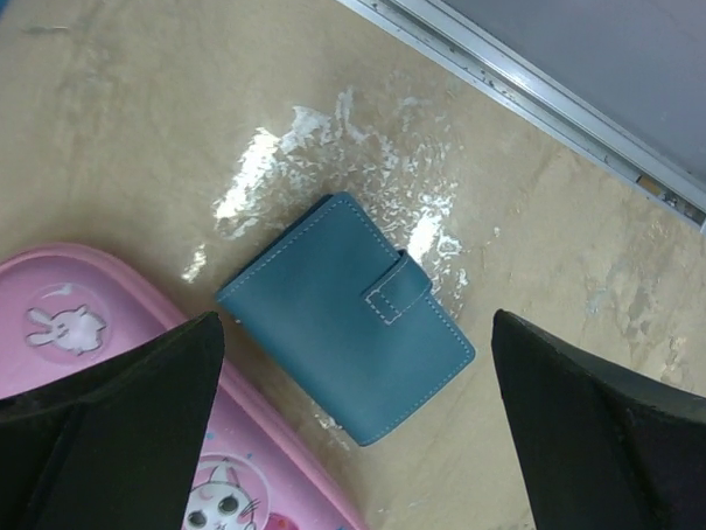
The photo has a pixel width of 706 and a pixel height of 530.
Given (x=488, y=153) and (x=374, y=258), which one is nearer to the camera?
(x=374, y=258)

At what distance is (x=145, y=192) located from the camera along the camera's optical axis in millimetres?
210

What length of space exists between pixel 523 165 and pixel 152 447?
21.2 cm

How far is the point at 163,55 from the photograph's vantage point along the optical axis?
0.670 ft

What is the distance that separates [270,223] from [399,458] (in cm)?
14.3

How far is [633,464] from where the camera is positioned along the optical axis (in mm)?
71

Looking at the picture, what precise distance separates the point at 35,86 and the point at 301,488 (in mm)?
208

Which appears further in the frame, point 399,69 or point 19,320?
point 399,69

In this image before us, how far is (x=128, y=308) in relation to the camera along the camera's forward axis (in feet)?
0.590

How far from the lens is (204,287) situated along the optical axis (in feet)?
0.720

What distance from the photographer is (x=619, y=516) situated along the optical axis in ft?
0.249

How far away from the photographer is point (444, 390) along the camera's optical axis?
0.809 feet

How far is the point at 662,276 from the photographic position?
260 millimetres

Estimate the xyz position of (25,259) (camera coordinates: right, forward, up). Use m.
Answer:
(-0.126, 0.177, 0.002)

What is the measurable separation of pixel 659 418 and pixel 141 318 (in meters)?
0.173

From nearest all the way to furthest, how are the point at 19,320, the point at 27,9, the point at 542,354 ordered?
the point at 542,354 < the point at 19,320 < the point at 27,9

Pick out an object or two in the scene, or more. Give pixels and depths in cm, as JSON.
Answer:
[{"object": "teal wallet", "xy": [329, 330], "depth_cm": 21.0}]

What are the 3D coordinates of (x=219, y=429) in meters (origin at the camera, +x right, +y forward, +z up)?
(-0.055, 0.189, -0.068)
